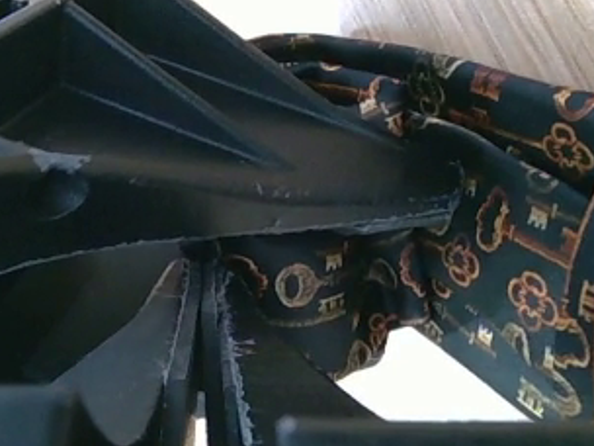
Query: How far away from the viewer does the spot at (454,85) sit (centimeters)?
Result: 15.4 cm.
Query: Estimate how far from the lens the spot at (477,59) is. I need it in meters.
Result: 0.146 m.
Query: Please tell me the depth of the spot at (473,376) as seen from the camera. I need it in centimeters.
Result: 16.9 cm.
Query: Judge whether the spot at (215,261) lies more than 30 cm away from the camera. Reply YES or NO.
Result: NO.
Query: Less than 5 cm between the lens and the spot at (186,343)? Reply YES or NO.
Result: NO.
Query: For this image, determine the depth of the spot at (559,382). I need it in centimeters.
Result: 14.5 cm.
